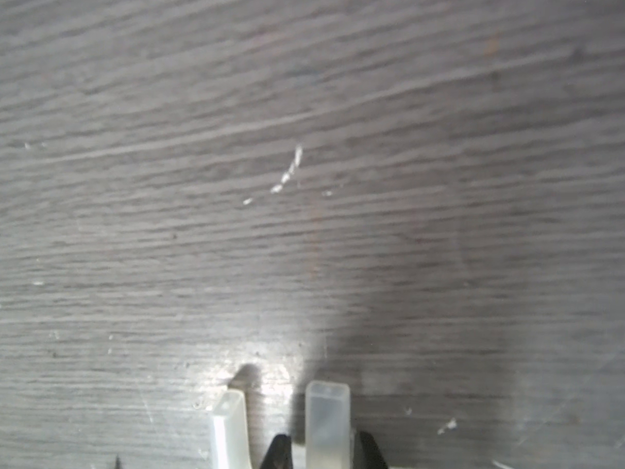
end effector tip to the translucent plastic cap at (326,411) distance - 1.1 cm
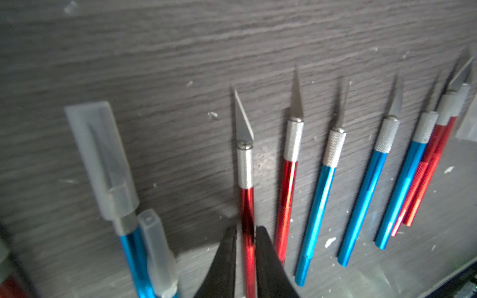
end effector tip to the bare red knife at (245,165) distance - 4.4 cm
